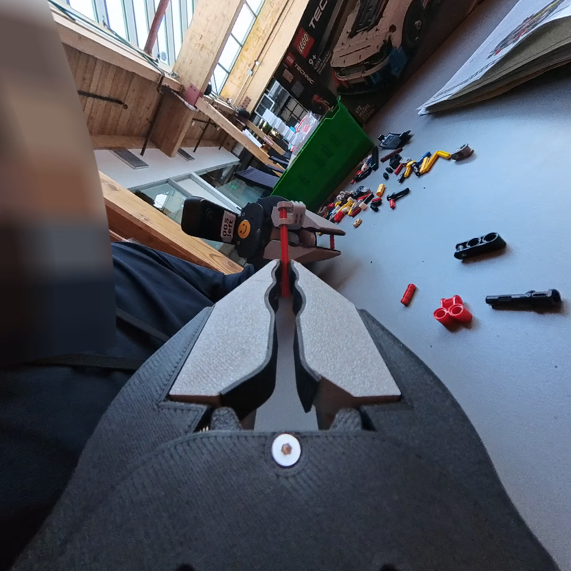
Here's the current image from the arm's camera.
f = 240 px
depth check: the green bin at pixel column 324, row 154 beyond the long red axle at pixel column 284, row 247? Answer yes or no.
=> Yes.
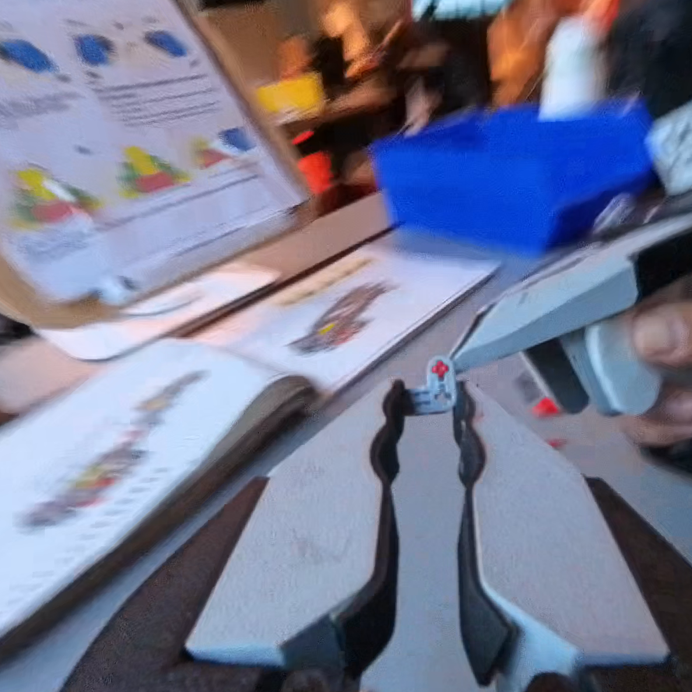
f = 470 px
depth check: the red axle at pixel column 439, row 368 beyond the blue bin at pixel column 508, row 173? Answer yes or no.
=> No.
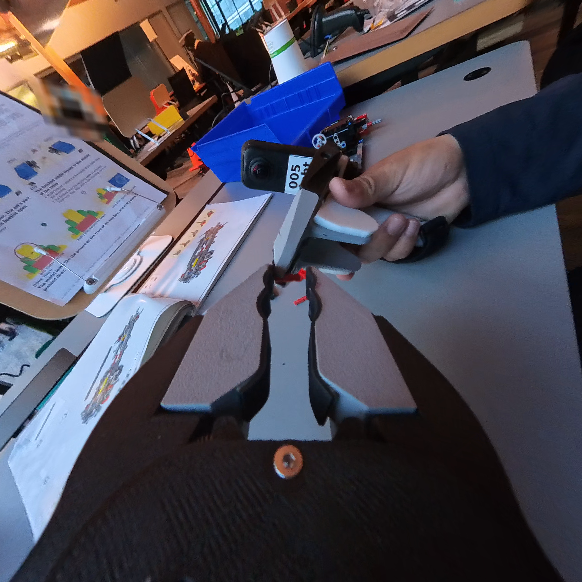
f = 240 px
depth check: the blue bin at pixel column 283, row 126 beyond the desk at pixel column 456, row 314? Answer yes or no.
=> Yes.
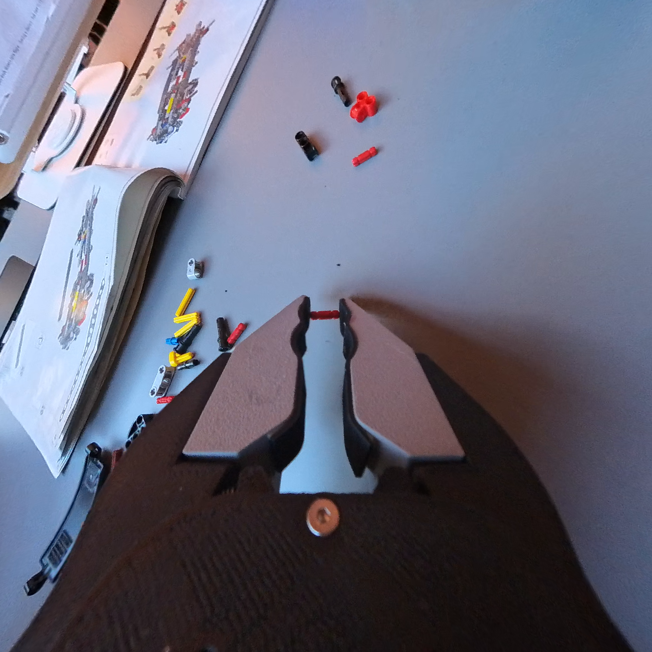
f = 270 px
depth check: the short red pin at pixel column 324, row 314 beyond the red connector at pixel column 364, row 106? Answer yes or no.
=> No.
